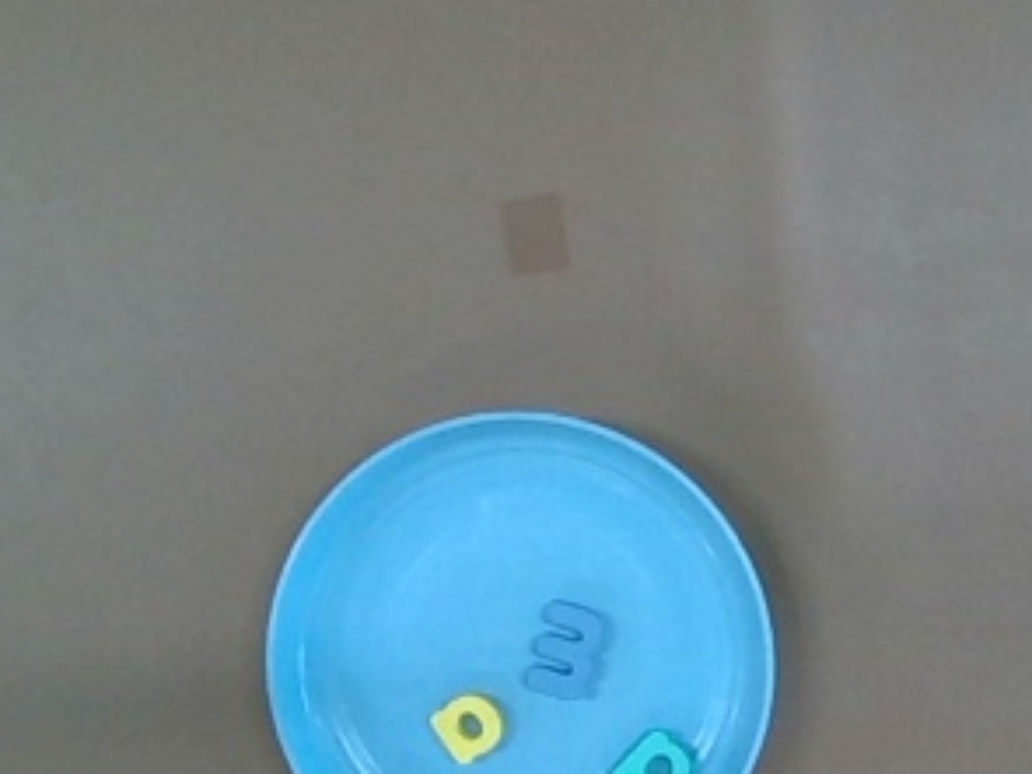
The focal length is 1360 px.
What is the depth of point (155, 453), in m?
0.546
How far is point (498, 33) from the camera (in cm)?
52.8
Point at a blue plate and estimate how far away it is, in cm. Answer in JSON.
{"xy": [516, 558], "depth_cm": 54.2}
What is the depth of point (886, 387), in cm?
53.8
